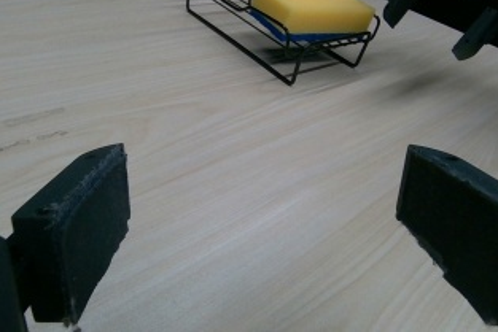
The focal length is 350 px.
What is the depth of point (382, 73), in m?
0.40
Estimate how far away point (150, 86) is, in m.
0.30
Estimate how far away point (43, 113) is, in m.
0.25
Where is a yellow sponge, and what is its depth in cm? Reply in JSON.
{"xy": [317, 10], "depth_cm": 33.3}
